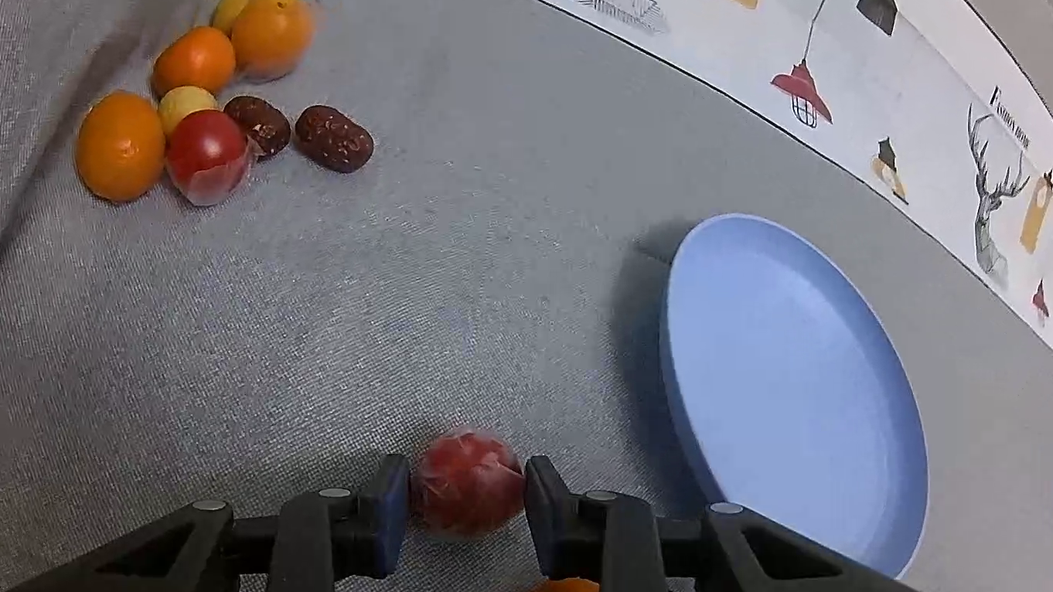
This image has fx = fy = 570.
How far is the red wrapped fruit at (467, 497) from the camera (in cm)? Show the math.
True span ≈ 2.8 cm
Endpoints: (467, 431), (467, 536)
Apparent span = 536 - 431 = 105 px
Depth = focal length × true span / apparent span = 570 × 2.8 / 105 = 15.2 cm
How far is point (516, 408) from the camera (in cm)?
19.8
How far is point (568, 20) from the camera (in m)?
0.356
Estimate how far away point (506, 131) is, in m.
0.270
